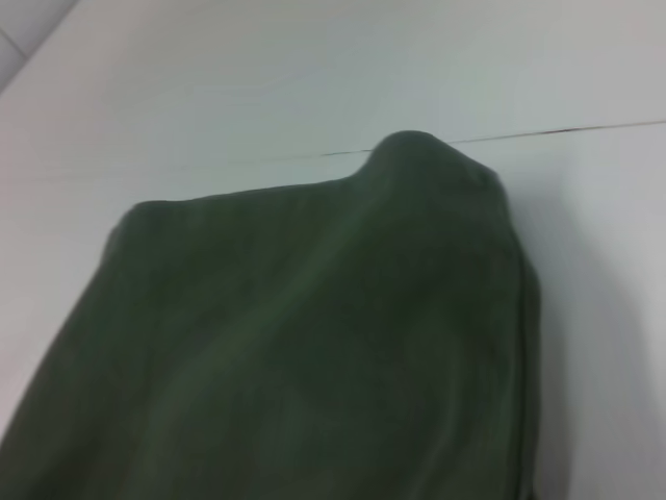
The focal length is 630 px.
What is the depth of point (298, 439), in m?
0.227
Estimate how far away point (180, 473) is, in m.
0.240
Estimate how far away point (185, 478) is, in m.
0.238
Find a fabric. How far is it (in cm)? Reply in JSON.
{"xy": [325, 341], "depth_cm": 24.3}
